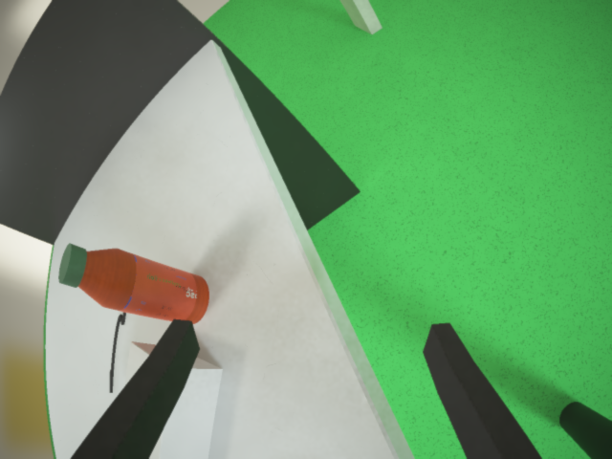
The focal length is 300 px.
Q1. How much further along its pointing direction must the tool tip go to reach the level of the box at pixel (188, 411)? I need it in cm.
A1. 2.4

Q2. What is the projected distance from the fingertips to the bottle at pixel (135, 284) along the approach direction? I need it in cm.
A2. 6.8

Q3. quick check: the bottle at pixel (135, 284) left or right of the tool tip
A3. left

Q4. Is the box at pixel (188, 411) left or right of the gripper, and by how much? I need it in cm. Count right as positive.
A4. -9.1

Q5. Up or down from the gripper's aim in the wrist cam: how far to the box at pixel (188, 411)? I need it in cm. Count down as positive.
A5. 11.0

